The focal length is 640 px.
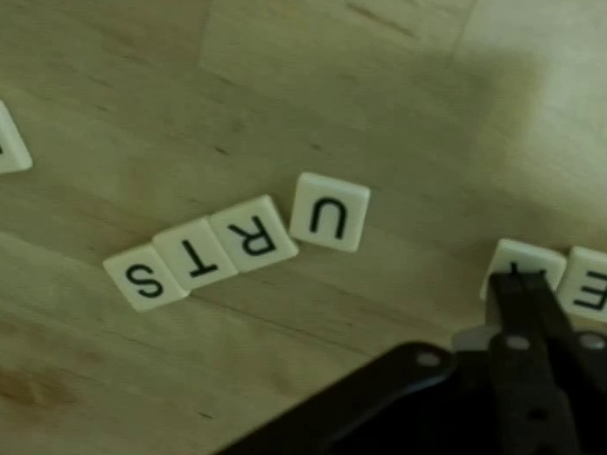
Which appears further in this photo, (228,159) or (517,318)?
(228,159)

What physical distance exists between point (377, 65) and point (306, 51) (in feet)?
0.06

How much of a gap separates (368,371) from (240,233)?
7.2cm

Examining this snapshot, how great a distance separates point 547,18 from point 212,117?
0.08m

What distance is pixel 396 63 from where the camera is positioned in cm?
14.8

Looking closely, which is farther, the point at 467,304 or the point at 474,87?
the point at 467,304

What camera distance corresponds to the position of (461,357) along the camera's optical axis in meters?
0.13

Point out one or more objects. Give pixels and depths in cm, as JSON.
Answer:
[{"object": "cream letter tile", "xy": [534, 254], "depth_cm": 16.0}]

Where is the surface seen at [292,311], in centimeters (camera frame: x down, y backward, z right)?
(2.5, -19.0, -0.3)

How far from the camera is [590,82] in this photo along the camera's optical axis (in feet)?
0.46

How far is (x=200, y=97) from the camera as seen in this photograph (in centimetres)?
16.5

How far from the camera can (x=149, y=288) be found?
19.3 centimetres

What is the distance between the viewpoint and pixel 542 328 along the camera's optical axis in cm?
13.0

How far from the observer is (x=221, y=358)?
0.21 m

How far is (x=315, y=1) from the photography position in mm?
147

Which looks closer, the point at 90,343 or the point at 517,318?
the point at 517,318

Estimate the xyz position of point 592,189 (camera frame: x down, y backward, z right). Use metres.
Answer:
(-0.010, -0.150, 0.071)

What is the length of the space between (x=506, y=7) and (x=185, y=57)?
0.08m
